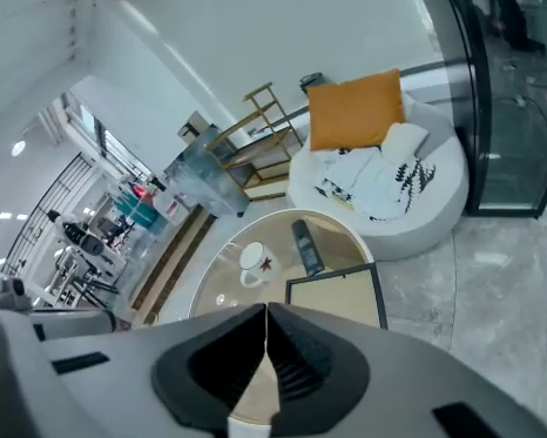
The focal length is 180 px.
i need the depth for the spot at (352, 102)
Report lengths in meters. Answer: Maybe 0.790 meters.
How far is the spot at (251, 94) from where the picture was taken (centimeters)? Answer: Somewhere near 90.4 centimeters.
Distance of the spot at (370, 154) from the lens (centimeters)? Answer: Looks like 83.4 centimeters.
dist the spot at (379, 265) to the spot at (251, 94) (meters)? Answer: Roughly 1.125 meters.
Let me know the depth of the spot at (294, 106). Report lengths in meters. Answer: It's 1.325 meters away.
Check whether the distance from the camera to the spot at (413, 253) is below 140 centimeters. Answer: Yes
